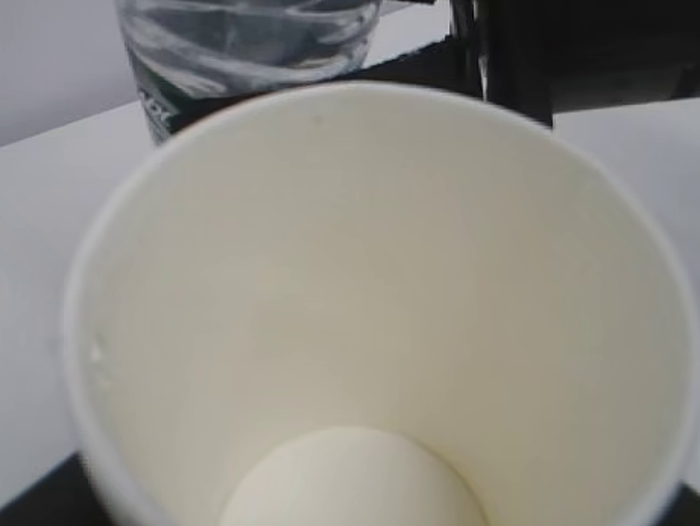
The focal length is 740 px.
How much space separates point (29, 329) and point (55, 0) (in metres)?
0.186

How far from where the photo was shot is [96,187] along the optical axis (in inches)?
14.67

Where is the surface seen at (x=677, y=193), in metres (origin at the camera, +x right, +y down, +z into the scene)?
(0.169, -0.036, 0.385)

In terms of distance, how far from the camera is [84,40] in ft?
1.334

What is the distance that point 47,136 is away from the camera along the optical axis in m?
0.409

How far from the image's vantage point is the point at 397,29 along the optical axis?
0.525m

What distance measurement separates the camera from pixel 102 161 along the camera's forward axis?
390 mm

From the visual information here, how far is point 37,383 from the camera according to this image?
0.276m

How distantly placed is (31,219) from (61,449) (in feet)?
0.458

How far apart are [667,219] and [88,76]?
318 mm

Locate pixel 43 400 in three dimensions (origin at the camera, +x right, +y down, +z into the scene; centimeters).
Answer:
(-10.9, 4.9, 26.9)

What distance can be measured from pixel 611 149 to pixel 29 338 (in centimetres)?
31.3

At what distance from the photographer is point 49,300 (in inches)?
12.21

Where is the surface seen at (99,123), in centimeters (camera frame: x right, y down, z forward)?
(-14.1, -7.8, 42.0)

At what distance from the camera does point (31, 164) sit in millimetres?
388

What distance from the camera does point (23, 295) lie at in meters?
0.312
